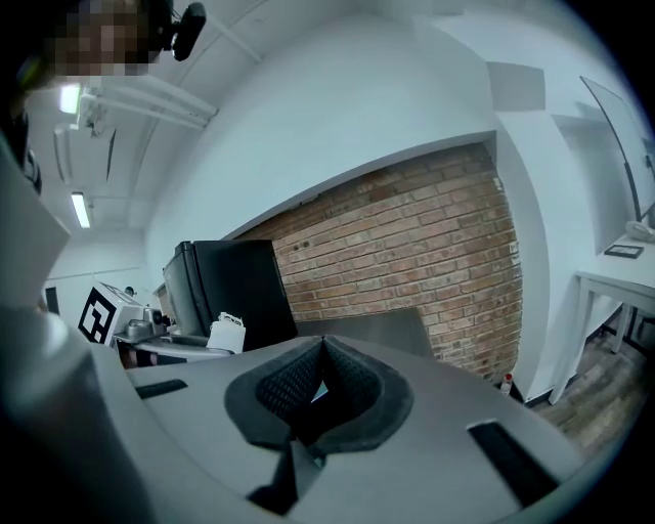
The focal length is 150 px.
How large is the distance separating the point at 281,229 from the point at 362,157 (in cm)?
60.5

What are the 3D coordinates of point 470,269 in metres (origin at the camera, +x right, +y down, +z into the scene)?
(0.653, 0.051, 0.555)

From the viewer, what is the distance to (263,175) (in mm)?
786

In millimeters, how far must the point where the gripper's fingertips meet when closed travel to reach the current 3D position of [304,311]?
853

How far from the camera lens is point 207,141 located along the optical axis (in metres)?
1.045

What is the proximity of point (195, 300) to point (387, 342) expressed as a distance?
2.014 ft

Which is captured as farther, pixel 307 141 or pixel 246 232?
pixel 246 232

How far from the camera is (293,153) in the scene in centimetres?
70.2

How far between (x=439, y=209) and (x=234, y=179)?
47.55 inches

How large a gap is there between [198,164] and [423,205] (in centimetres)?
188.9

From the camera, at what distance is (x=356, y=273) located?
767 millimetres

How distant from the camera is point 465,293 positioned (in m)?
0.568

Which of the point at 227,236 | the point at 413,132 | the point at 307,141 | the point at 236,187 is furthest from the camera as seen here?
the point at 227,236

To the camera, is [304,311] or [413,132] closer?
[413,132]

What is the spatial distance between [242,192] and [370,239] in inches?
32.47

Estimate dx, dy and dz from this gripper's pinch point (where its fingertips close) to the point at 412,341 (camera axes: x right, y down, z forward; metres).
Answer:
(0.283, 0.213, 0.318)

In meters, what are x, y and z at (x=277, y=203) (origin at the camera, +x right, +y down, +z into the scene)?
(-0.253, -0.286, 0.755)

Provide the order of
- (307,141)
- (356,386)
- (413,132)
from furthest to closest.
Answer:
(307,141), (413,132), (356,386)

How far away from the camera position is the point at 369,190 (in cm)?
70.8

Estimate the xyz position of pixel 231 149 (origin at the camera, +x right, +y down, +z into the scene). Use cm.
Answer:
(-70.2, -80.3, 89.7)

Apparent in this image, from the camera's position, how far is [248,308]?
0.499 metres

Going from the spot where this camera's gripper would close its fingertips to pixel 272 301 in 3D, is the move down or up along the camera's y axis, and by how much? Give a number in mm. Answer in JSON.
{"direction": "down", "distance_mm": 124}

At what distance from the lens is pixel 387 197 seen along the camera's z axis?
679mm

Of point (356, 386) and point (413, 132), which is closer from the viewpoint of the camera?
point (356, 386)

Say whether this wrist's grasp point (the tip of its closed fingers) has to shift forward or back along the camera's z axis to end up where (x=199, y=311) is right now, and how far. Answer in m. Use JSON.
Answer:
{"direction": "forward", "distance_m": 0.250}

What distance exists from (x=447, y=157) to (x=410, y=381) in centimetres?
90.6

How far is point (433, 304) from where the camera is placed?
630 mm
